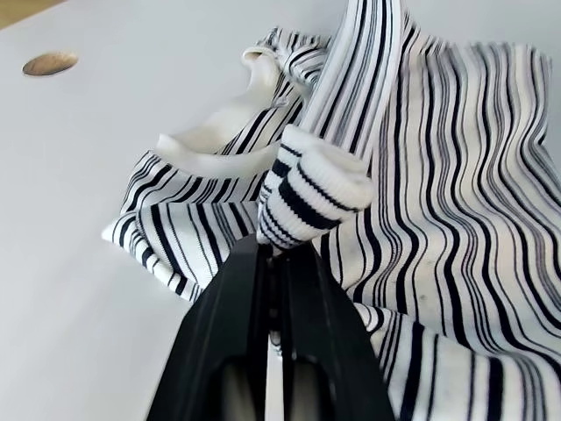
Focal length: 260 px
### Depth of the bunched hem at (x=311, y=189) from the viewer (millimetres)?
63 mm or so.

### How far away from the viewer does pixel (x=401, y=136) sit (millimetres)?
I'd estimate 184 mm.

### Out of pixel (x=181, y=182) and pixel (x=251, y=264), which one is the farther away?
Pixel (x=181, y=182) is more distant.

